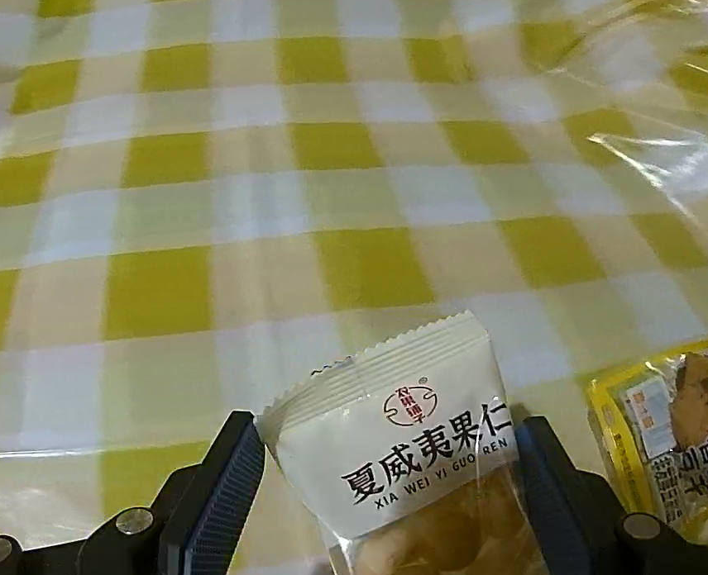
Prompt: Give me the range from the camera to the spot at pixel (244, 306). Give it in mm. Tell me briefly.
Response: Around 241 millimeters.

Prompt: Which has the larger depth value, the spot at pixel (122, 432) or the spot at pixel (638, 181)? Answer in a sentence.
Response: My answer is the spot at pixel (638, 181).

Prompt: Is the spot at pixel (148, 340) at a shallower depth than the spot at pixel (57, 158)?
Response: Yes

